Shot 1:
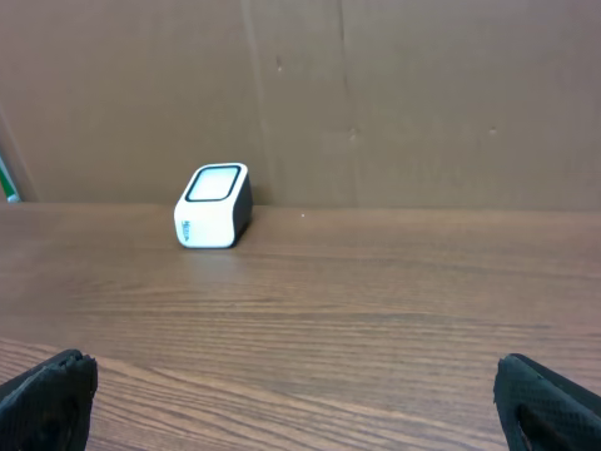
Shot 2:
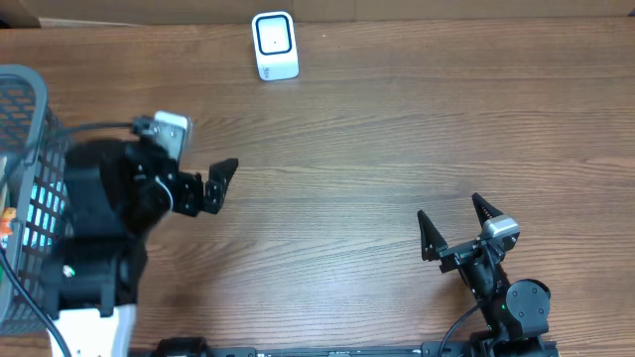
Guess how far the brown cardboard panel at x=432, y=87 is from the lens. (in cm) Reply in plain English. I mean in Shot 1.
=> Close to 54.1 cm.
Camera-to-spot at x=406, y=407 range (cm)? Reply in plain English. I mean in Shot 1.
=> The spot at x=406, y=407 sits about 30.0 cm away.
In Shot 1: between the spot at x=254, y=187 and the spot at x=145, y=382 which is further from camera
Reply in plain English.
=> The spot at x=254, y=187 is further away.
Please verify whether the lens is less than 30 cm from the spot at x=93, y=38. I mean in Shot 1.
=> No.
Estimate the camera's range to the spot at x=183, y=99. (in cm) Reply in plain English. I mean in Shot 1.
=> It's 68.9 cm away.
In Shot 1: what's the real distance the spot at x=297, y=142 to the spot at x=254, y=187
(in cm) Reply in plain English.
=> Roughly 11.9 cm.
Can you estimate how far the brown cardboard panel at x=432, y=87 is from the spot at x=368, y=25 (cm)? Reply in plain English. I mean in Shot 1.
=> roughly 11.8 cm
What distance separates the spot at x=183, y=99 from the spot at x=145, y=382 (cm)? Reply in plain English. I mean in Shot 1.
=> Looks like 48.7 cm.
